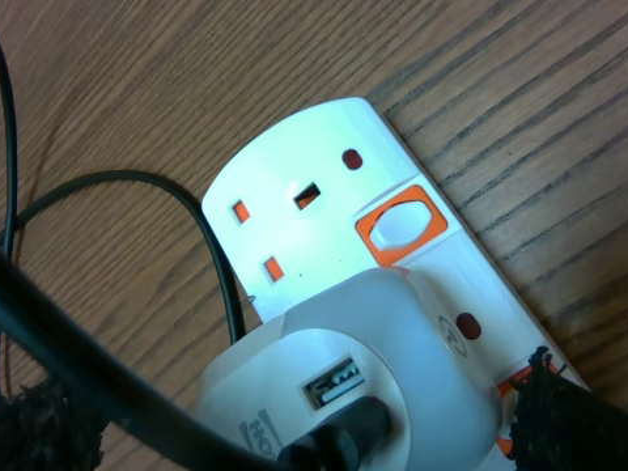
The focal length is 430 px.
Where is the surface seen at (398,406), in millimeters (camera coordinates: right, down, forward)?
(15, 31, 77)

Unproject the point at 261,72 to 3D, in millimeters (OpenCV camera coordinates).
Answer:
(-21, -64, 166)

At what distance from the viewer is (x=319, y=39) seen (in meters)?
0.154

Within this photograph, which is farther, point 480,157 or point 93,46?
point 93,46

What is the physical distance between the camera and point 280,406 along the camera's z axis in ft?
0.295

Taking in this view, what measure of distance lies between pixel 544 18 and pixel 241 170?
0.330ft

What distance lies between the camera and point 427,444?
0.077 metres

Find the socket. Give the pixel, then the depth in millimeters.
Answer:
(321, 157), 124 millimeters

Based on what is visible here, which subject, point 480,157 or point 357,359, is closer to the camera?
point 357,359

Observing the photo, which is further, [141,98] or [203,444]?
[141,98]

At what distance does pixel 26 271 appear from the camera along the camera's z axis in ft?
0.764

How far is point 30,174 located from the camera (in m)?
0.234

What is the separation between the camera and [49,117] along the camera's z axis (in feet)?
0.750

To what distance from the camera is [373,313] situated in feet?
0.276

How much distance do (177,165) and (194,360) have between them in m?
0.083

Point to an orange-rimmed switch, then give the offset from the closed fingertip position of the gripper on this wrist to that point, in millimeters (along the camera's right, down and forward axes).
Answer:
[401,226], offset (23, -37, 21)

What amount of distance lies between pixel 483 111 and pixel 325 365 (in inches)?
3.59

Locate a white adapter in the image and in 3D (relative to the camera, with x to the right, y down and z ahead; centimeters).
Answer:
[295,366], at (-0.4, 2.8, 8.9)

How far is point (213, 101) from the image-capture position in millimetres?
176

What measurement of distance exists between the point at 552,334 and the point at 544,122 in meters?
0.060
